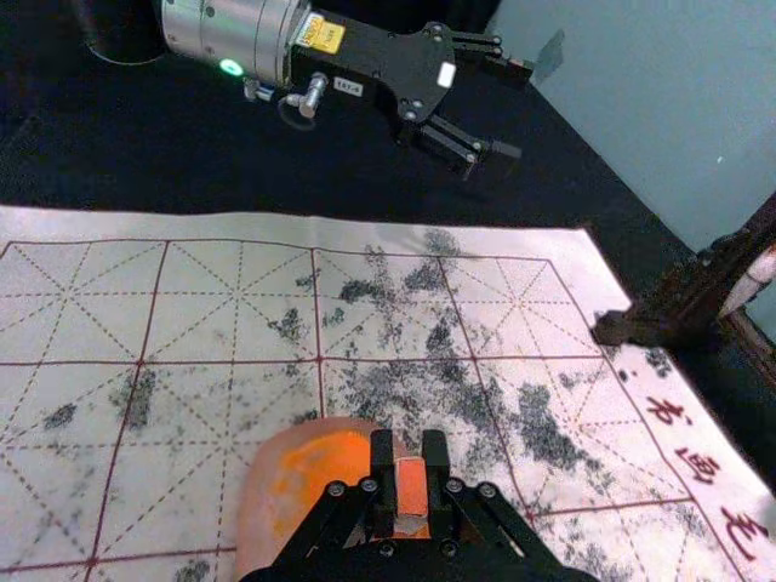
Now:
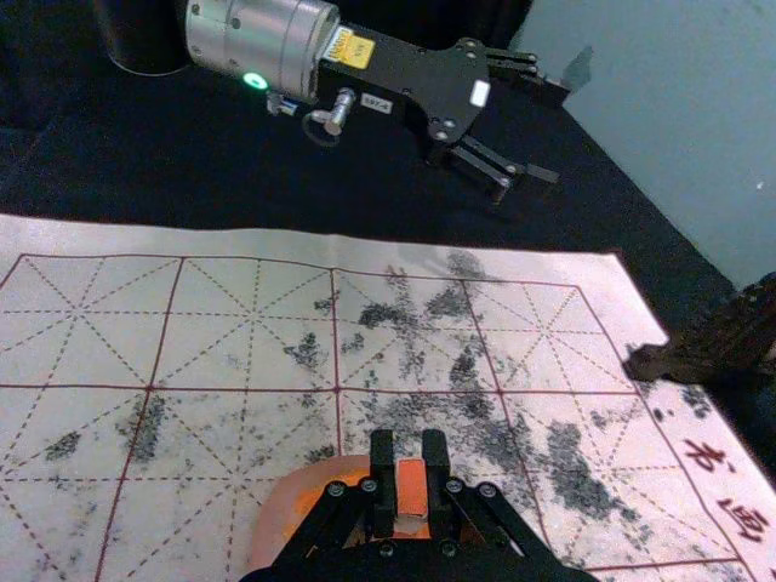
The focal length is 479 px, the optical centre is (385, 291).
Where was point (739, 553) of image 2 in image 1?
[692, 494]
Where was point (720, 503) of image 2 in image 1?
[677, 452]
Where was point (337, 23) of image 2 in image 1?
[308, 10]
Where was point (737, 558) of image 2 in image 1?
[690, 498]
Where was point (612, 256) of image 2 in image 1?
[582, 230]
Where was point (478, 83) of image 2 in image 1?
[444, 64]
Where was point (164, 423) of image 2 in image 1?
[155, 394]
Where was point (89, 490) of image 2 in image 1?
[86, 455]
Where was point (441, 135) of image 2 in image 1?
[410, 115]
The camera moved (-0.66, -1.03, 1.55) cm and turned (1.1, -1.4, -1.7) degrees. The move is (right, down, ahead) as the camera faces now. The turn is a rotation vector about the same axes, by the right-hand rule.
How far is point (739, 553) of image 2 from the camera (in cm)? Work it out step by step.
Match in image 1: (692, 494)
Lens distortion: small
Without the rotation = (692, 494) rotated by (-1.1, 1.4, 1.7) degrees = (705, 518)
Disparity in y = 518 - 553 = -35 px
Pixels from centre = 518 - 291 = 227 px
Depth = (focal length × move down - pixels from centre × move ahead) / disparity = (479 × (-1.03) - 227 × 1.55) / (-35) = (-493.37 - 351.85) / (-35) = -845.22 / (-35) = 24.1 cm
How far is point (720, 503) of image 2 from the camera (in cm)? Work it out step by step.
Match in image 1: (677, 452)
Lens distortion: small
Without the rotation = (677, 452) rotated by (-1.1, 1.4, 1.7) degrees = (690, 474)
Disparity in x = 690 - 720 = -30 px
Pixels from centre = 690 - 385 = 305 px
Depth = (focal length × move right - pixels from centre × move ahead) / disparity = (479 × (-0.66) - 305 × 1.55) / (-30) = (-316.14 - 472.75) / (-30) = -788.89 / (-30) = 26.3 cm
